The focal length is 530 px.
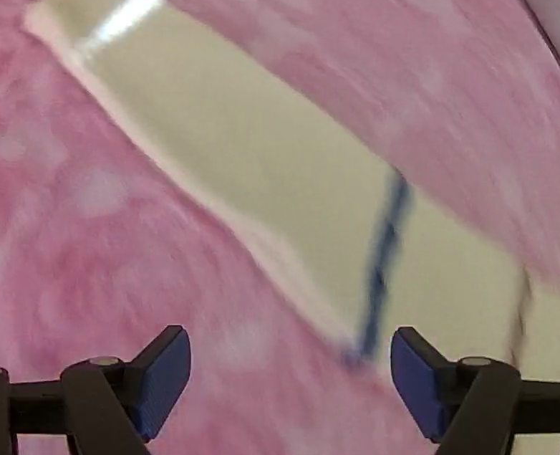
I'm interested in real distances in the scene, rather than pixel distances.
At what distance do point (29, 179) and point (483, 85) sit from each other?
378mm

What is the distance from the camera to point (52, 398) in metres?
0.09

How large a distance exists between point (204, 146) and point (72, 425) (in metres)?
0.22

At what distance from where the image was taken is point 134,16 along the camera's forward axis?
275 millimetres

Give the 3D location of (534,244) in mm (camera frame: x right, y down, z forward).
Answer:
(216, 16, 414)

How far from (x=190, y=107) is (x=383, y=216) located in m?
0.14

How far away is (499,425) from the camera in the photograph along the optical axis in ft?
0.25

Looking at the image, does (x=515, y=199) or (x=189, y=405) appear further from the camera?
(x=515, y=199)

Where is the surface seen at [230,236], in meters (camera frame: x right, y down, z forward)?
(-0.026, 0.004, 0.276)

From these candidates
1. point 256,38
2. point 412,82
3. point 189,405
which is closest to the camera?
point 189,405

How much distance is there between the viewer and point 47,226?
226 millimetres

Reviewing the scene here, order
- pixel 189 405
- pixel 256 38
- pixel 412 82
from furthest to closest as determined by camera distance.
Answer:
pixel 412 82
pixel 256 38
pixel 189 405

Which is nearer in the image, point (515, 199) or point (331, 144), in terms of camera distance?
point (331, 144)

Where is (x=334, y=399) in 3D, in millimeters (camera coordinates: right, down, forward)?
(30, 96, 283)

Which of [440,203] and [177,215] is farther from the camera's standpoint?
[440,203]

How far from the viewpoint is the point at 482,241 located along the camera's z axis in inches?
14.98

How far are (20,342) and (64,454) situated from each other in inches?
2.04

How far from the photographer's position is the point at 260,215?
11.40 inches

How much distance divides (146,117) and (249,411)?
0.525ft

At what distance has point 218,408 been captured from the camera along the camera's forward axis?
9.74 inches

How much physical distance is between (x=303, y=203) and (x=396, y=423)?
145 millimetres

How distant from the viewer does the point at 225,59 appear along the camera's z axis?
302mm

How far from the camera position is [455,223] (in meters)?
0.37
